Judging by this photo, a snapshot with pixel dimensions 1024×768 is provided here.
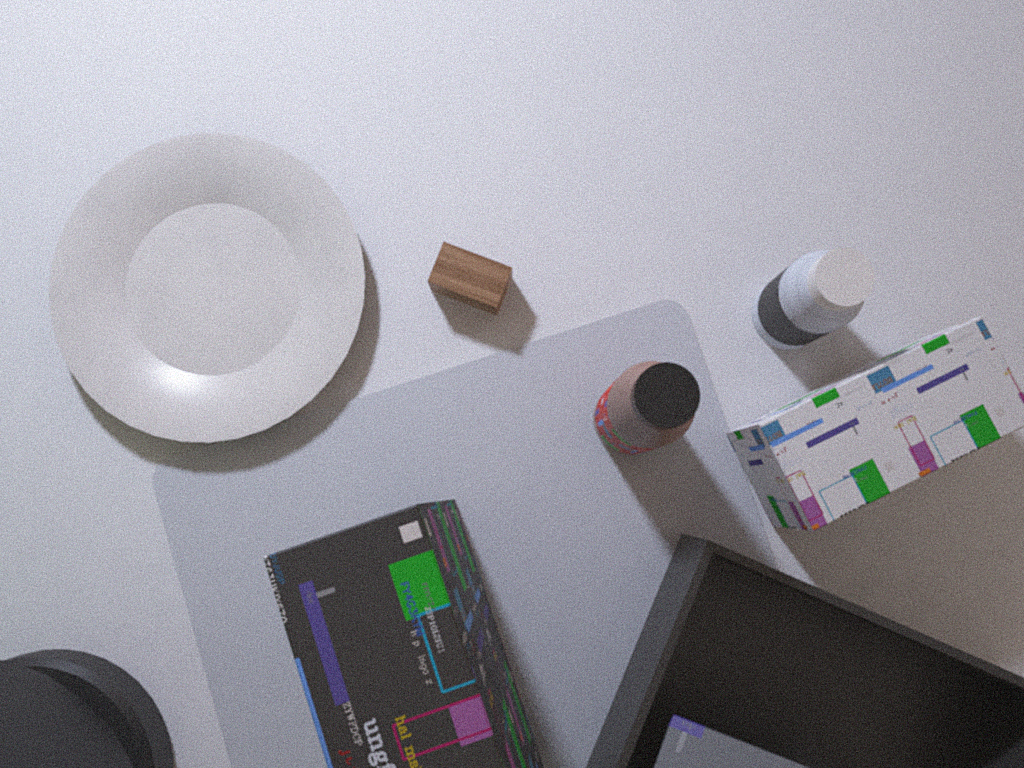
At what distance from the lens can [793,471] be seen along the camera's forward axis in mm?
477

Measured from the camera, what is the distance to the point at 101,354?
1.804 ft

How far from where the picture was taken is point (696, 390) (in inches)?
16.55

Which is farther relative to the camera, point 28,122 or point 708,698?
point 28,122

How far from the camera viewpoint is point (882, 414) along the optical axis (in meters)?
0.480

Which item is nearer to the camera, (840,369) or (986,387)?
(986,387)

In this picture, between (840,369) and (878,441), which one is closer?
(878,441)

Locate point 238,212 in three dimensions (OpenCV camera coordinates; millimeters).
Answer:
(-167, -105, 568)

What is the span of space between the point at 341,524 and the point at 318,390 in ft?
0.264

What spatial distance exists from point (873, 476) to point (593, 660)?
19.0cm

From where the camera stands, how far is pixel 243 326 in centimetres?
56.0

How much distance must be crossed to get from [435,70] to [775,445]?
0.311 metres

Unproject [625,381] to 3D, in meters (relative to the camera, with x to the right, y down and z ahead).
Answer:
(0.055, -0.001, 0.452)

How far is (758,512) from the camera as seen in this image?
553mm

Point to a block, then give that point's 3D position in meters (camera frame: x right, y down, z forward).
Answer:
(470,278), at (-0.024, -0.061, 0.543)

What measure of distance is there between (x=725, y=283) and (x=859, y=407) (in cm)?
12.5

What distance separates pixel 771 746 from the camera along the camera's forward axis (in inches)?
20.97

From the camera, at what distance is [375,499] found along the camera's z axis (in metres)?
0.552
